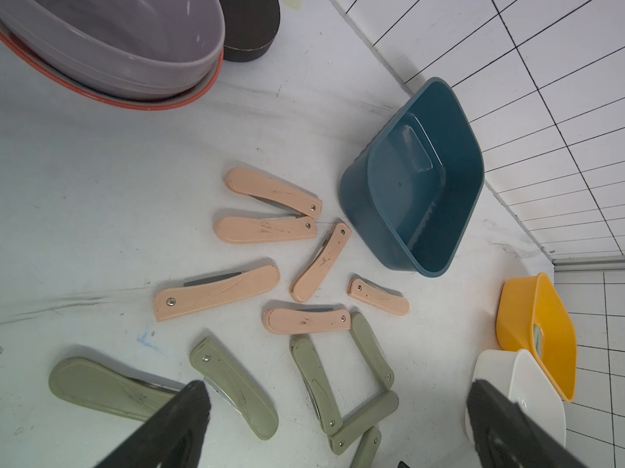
* **sideways and up-down end effector shift to the grey bowl at (107,53):** Left 10.9 centimeters, then up 10.5 centimeters.
* **forward reach from the fingertips to the grey bowl at (107,53):** 9.2 centimeters.
